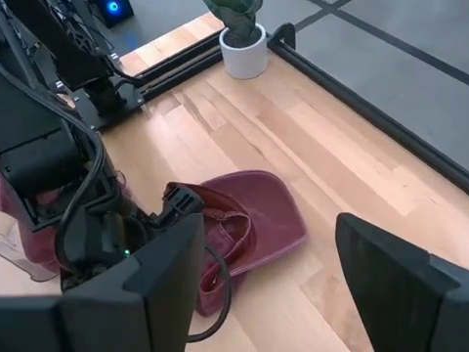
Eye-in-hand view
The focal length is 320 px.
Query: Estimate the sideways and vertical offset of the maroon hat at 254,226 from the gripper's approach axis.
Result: Shift 0.1 inches to the right and 7.2 inches down.
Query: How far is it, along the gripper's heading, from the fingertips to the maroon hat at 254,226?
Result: 13.0 inches more.
